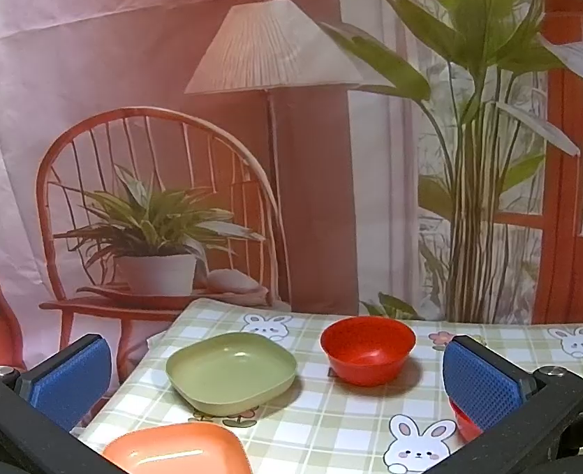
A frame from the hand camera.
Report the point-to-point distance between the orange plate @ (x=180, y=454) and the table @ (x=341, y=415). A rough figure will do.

That's roughly 0.18 m.

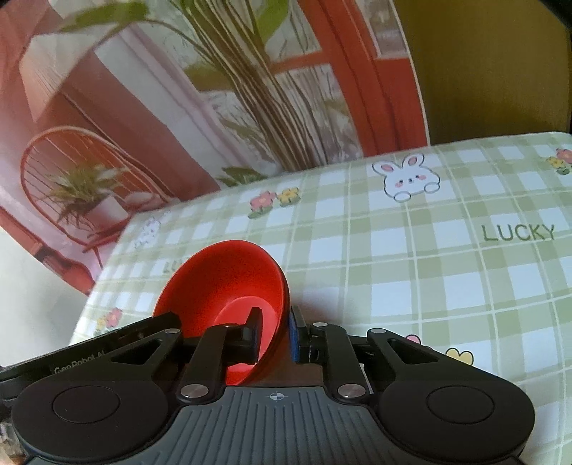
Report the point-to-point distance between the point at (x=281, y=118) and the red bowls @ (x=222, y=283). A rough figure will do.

That's roughly 0.27 m.

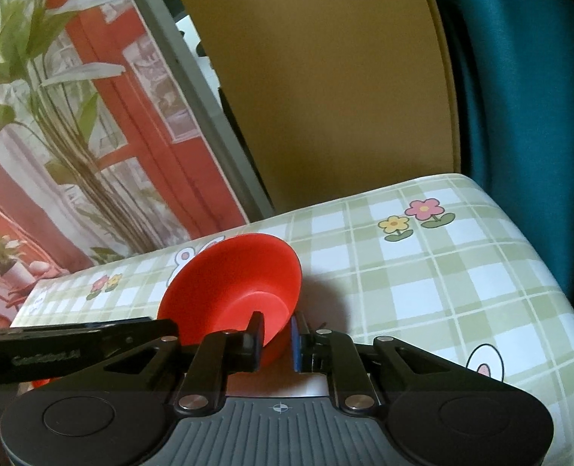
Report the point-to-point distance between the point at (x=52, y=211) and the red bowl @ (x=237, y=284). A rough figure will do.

That's roughly 0.46 m.

